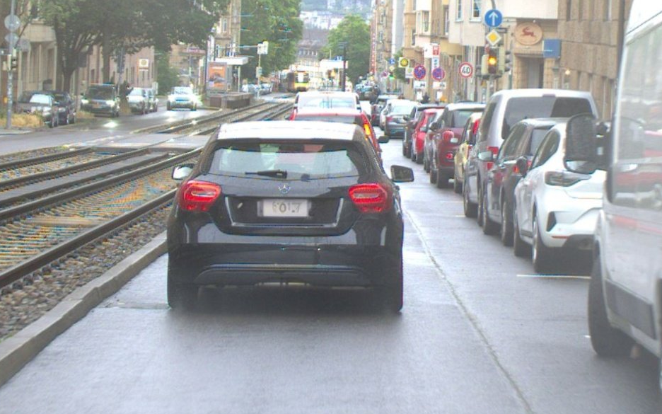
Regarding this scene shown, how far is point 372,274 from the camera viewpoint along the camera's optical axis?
17.1 m

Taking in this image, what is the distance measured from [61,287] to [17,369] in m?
8.17

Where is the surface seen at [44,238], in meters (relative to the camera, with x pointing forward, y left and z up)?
(30.96, 3.66, -0.39)

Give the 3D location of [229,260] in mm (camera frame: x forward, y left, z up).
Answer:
(17261, 722, -381)

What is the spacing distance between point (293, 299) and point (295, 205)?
67 centimetres

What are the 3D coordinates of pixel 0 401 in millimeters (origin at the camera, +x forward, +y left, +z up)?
(12598, 1717, -1004)

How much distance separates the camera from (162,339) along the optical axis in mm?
16683

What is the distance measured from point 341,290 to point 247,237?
30.6 inches

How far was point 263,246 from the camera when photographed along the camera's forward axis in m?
17.3

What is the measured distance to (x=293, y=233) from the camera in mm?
17120

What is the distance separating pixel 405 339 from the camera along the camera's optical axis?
16.9 meters

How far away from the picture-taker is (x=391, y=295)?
17.2 metres

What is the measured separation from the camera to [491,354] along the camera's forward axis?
16.0m

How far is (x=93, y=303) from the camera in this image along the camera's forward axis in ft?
63.3

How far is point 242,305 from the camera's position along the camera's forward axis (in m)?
17.6
